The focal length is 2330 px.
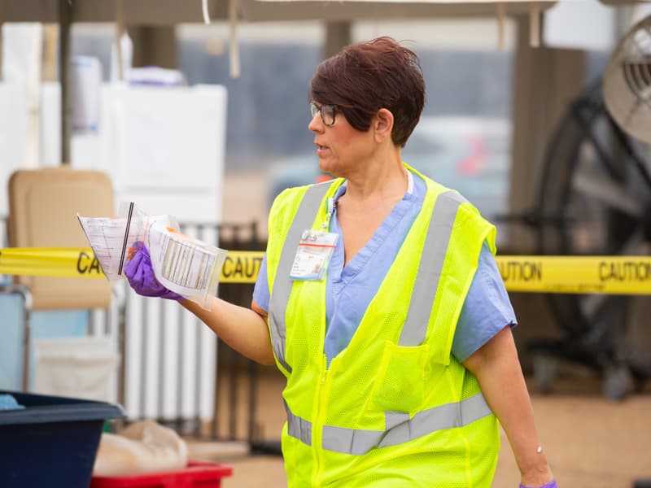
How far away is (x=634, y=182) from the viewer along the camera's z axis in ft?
72.6

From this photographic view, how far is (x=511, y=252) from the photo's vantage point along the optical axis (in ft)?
75.8

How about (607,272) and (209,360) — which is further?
(209,360)

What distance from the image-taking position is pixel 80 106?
13.5 m

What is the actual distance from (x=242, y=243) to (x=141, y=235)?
16432mm

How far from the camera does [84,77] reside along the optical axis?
1327 cm

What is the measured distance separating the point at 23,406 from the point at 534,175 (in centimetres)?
1554

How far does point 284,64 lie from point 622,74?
12663 millimetres

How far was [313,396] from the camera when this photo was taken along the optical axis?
5.36 meters

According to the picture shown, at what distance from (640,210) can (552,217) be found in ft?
2.60

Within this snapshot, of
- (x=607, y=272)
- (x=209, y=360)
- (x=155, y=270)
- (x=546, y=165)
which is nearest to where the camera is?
(x=155, y=270)

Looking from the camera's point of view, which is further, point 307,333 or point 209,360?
point 209,360

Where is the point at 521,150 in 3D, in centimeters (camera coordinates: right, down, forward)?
(196, -93, 2342)

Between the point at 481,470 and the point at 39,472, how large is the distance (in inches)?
105

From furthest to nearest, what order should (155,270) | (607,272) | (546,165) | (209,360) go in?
(546,165), (209,360), (607,272), (155,270)

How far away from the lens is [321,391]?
17.5 feet

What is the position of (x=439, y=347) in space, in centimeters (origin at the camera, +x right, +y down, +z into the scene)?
(26, 24, 534)

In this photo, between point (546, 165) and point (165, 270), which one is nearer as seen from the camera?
point (165, 270)

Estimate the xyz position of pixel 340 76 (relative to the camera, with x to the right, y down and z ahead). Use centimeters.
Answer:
(3, -38, 536)

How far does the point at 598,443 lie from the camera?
16708 mm

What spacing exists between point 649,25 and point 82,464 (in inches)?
162

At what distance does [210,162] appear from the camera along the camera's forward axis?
52.2 feet

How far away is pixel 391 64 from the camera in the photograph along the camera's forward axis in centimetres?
537
